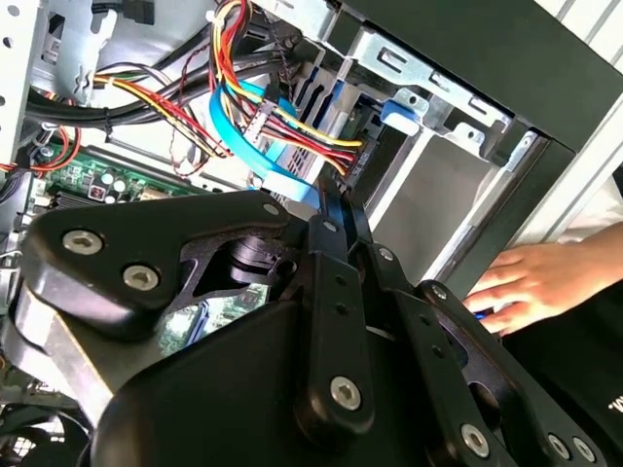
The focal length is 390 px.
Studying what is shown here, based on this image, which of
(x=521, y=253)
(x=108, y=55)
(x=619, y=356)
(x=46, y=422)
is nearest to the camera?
(x=108, y=55)

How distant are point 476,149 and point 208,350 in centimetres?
16.5

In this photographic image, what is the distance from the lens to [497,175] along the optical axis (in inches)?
7.26

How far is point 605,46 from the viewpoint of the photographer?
34.5cm

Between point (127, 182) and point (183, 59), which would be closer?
point (183, 59)

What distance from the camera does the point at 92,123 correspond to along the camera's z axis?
23.2 cm

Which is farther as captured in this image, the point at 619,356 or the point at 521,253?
the point at 619,356

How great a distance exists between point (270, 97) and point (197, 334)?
29.8 centimetres

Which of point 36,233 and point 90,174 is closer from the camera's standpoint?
point 36,233

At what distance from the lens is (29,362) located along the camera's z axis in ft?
0.25

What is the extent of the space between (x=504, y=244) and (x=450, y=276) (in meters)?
0.03

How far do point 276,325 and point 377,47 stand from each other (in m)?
0.11

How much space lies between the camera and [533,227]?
435 millimetres

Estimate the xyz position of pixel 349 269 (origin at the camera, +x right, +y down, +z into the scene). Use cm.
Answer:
(1.1, 1.0, 10.2)

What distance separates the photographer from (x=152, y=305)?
0.07 m

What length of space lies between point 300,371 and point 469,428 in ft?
0.11

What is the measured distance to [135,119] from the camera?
245 mm

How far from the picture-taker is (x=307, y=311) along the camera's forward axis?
84 millimetres

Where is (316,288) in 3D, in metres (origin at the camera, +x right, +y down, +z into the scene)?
(0.002, 0.013, 0.088)

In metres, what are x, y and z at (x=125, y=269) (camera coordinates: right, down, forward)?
(-0.034, 0.007, 0.071)

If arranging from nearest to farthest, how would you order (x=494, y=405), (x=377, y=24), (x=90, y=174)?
(x=494, y=405) < (x=377, y=24) < (x=90, y=174)

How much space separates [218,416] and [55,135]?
27.9cm

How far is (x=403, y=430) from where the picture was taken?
0.07 meters
